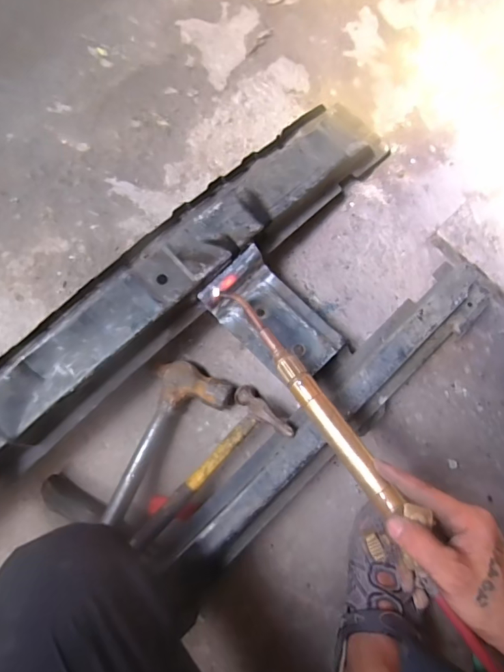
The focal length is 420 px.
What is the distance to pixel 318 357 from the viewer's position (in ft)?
1.70

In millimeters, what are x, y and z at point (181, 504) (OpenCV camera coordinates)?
(-89, 212, 524)

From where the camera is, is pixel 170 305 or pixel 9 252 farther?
pixel 9 252

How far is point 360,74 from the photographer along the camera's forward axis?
2.261ft

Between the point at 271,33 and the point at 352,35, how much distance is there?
13.6 centimetres

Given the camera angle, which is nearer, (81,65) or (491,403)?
(491,403)

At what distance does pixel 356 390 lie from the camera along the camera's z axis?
508mm

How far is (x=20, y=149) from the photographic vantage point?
25.27 inches

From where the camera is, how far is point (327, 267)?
2.054ft

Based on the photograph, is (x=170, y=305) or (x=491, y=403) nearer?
(x=170, y=305)

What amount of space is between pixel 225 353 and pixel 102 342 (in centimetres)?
17.9

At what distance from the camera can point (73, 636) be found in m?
0.32

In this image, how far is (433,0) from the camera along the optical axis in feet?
2.31

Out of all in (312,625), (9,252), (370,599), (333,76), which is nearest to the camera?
(370,599)

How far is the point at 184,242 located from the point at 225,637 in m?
0.52

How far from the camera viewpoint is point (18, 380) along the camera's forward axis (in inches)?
19.06

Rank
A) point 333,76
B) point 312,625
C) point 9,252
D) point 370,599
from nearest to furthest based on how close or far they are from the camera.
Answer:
point 370,599 → point 312,625 → point 9,252 → point 333,76

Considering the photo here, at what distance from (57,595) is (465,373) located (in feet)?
1.84

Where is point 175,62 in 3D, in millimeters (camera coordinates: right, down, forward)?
(-124, -443, 674)

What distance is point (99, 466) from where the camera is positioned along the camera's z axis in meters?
0.57

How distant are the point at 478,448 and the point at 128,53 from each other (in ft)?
2.67

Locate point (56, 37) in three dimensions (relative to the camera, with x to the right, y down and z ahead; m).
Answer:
(-0.321, -0.489, 0.684)

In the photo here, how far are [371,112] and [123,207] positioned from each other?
1.376ft
